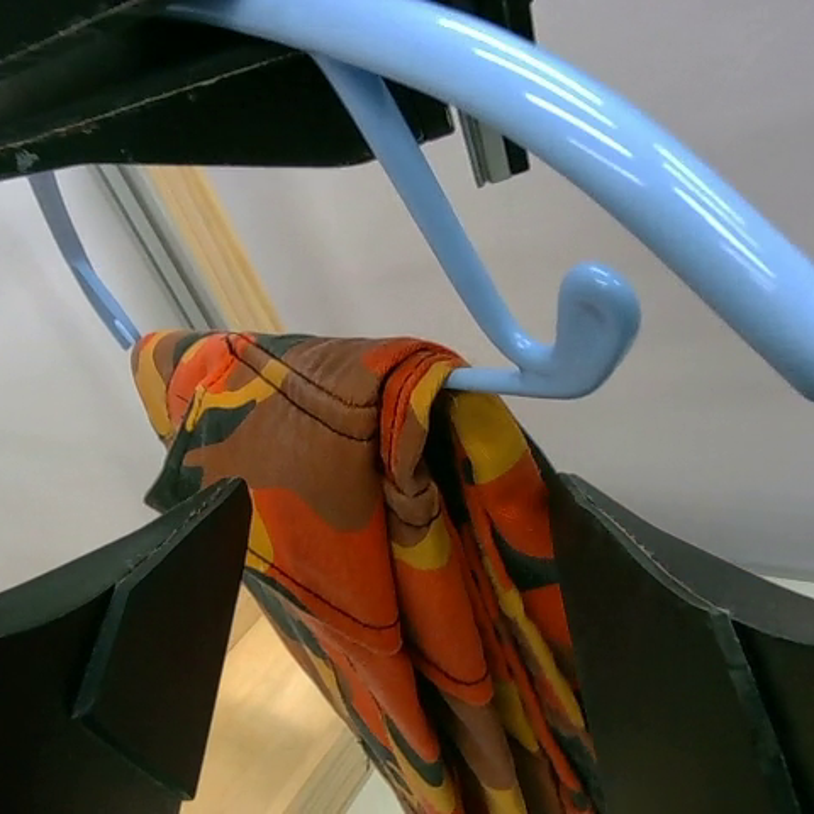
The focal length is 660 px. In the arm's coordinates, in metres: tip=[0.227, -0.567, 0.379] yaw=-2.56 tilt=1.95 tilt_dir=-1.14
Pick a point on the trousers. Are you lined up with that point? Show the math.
Trousers: pixel (401, 511)
Spot straight below the gripper: (396, 493)
Offset right in the picture: about 0.001 m
Offset up in the picture: about -0.008 m
Picture right, in the arm's axes = (cos(yaw), sin(yaw)) = (cos(-2.56), sin(-2.56)) = (-0.836, -0.549)
Picture up, in the arm's axes = (-sin(yaw), cos(yaw)) = (0.549, -0.836)
Move = offset right * picture right + offset up * picture up = 0.001 * (-0.836, -0.549) + (-0.008) * (0.549, -0.836) = (-0.005, 0.006) m
Goal = tip + move = (0.227, -0.567) + (-0.005, 0.006) = (0.222, -0.561) m
Distance to move = sqrt((-0.005)^2 + 0.006^2) = 0.008 m
Lined up (within 0.02 m)? 0.008 < 0.02, so yes
